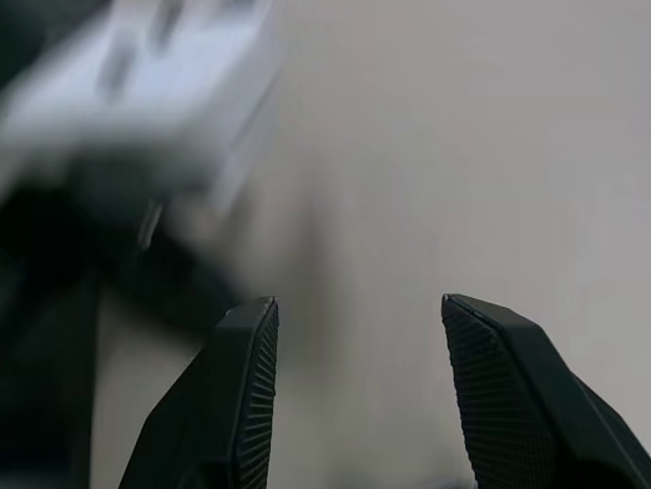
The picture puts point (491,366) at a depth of 7.6 cm.
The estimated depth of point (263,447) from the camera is 7.3 cm.
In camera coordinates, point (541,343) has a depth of 7.3 cm.
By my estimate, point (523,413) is 6.6 cm from the camera.
